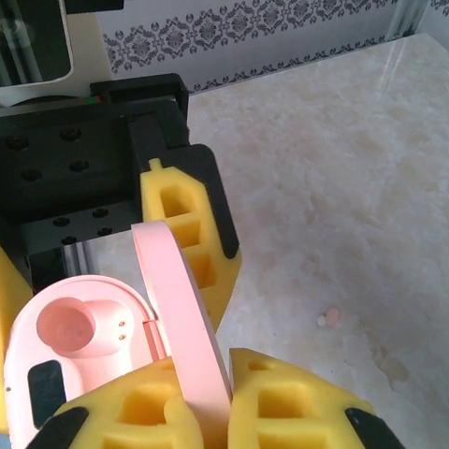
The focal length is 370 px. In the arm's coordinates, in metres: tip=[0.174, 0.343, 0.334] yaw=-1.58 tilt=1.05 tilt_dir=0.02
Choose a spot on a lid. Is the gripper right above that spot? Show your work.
Lid: at (183, 319)
Going straight down, the gripper lands at: (218, 367)
Error right in the image ≈ -0.006 m
Error up in the image ≈ 0.001 m
Image right, in the arm's axes = (cos(yaw), sin(yaw)) = (cos(-1.58), sin(-1.58)) = (-0.009, -1.000)
Image up, in the arm's axes = (-sin(yaw), cos(yaw)) = (1.000, -0.009)
Move = error right × image right + error up × image up = -0.006 × (-0.009, -1.000) + 0.001 × (1.000, -0.009) = (0.001, 0.006) m
New position = tip + move = (0.174, 0.343) + (0.001, 0.006) = (0.175, 0.349) m
Distance to move = √(0.001² + 0.006²) = 0.006 m
Lined up (within 0.02 m)? 0.006 < 0.02, so yes
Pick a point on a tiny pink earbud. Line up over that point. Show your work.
Tiny pink earbud: at (328, 317)
Going straight down, the gripper lands at: (218, 367)
Error right in the image ≈ 0.112 m
Error up in the image ≈ 0.131 m
Image right, in the arm's axes = (cos(yaw), sin(yaw)) = (cos(-1.58), sin(-1.58)) = (-0.009, -1.000)
Image up, in the arm's axes = (-sin(yaw), cos(yaw)) = (1.000, -0.009)
Move = error right × image right + error up × image up = 0.112 × (-0.009, -1.000) + 0.131 × (1.000, -0.009) = (0.130, -0.113) m
New position = tip + move = (0.174, 0.343) + (0.130, -0.113) = (0.304, 0.230) m
Distance to move = √(0.130² + (-0.113)²) = 0.172 m
Lined up before the move (within 0.02 m)? 0.172 ≥ 0.02, so no
